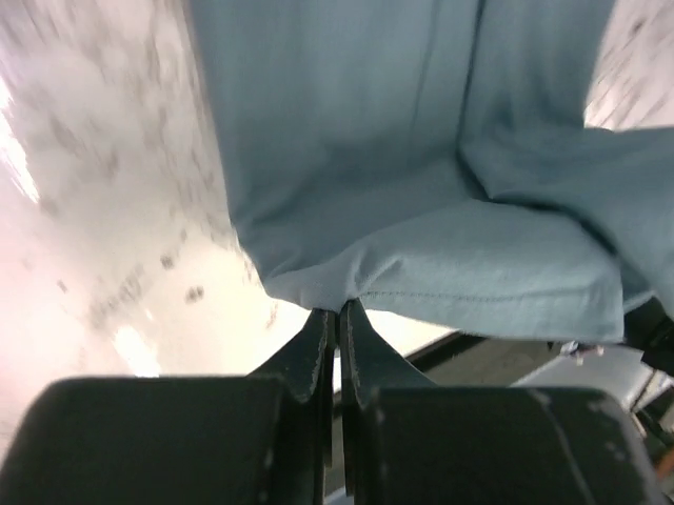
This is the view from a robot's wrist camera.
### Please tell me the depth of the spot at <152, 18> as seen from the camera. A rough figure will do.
Depth: 149 mm.

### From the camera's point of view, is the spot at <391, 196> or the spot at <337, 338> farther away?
The spot at <391, 196> is the farther one.

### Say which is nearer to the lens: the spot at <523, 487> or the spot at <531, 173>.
The spot at <523, 487>, I think.

